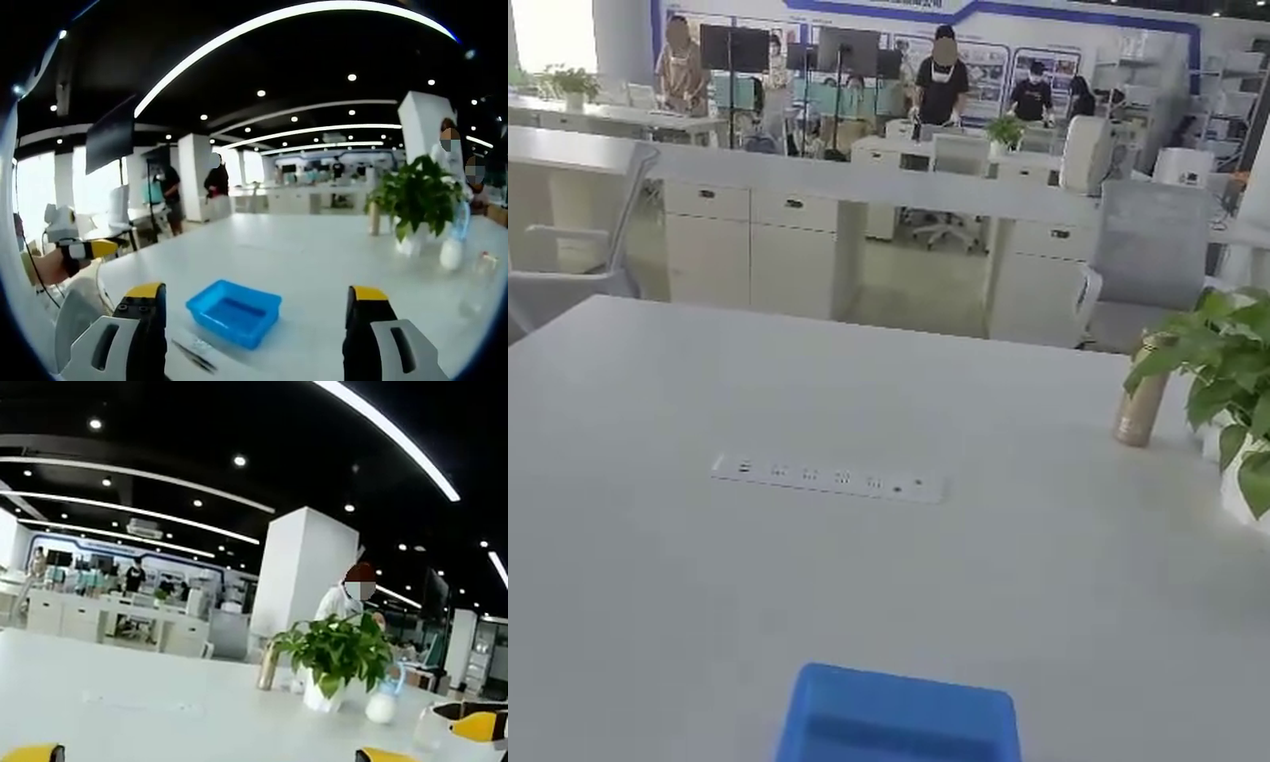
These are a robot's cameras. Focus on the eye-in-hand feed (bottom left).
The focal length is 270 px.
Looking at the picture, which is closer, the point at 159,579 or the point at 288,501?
the point at 288,501

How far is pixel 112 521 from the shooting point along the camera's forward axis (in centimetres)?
485.1

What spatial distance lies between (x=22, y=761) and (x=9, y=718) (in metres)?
0.45

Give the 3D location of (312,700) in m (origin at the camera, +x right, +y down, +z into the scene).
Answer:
(0.203, 0.407, 0.802)

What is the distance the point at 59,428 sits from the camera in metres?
2.22

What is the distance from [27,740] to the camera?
0.832ft

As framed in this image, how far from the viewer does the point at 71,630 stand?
2.12 meters

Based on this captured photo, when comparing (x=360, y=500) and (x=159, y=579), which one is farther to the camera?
(x=159, y=579)

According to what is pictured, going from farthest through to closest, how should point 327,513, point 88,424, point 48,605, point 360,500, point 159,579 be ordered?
point 159,579
point 327,513
point 360,500
point 88,424
point 48,605

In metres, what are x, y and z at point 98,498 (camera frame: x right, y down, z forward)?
(-2.661, -1.416, 4.188)

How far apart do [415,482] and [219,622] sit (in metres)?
2.52

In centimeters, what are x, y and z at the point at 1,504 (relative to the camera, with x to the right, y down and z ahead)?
(-491.2, -167.9, 365.4)

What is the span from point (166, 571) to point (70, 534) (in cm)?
219.0

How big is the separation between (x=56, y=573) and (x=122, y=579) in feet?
4.28

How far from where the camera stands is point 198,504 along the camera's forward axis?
4.28 meters

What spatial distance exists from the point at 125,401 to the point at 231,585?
150.63 inches

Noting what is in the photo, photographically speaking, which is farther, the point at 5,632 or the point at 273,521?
the point at 273,521

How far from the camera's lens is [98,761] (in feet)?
0.94

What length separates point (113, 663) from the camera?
0.79 meters

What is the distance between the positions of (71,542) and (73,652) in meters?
4.95

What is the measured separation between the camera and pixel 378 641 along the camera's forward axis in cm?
75.5

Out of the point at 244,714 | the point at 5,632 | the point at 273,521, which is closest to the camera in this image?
the point at 244,714

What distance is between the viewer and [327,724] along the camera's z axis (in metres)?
0.66
